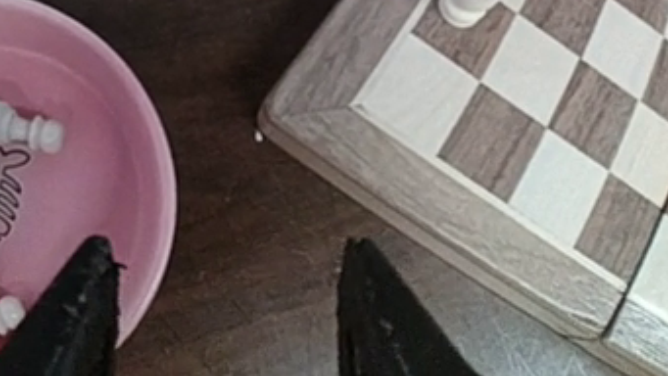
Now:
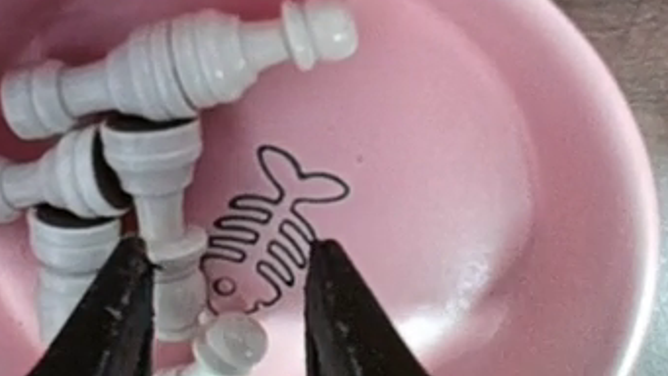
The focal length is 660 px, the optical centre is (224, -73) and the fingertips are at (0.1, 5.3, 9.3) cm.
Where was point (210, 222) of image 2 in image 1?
out of view
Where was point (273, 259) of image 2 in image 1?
[0, 205]
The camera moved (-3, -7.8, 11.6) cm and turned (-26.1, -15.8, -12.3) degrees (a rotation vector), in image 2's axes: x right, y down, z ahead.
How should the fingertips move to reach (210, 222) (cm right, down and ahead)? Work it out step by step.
Same point in image 1: out of view, so can't triangulate
Depth by eye ≈ 11.1 cm
Right of the camera ≈ -0.2 cm
Down from the camera ≈ 5.3 cm
Offset = (right, down, depth) - fingertips = (-0.2, 5.3, 11.1) - (0.1, 5.3, 9.3) = (-0.3, 0.0, 1.8) cm
Between the fingers? no
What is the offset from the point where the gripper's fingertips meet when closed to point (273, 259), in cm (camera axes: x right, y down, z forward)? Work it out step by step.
Same point in image 1: (0, 205)
Lens distortion: large, but it mostly cancels out here
With the camera's turn undone = (0, 205) rotated by (26.1, 15.8, 12.3) degrees = (183, -145)
Parallax in y = -145 - 259 = -404 px
Pixels from centre = -145 - (-73) = -72 px
Depth = (focal length · move down - pixels from centre · move ahead) / parallax = (660 · (-7.8) - (-72) · 11.6) / (-404) = (-5148 - (-835.2)) / (-404) = -4312.8 / (-404) = 10.7 cm
Right of the camera ≈ 0.9 cm
Down from the camera ≈ 5.9 cm
Offset = (right, down, depth) - fingertips = (0.9, 5.9, 10.7) - (0.1, 5.3, 9.3) = (0.8, 0.6, 1.4) cm
Between the fingers? maybe
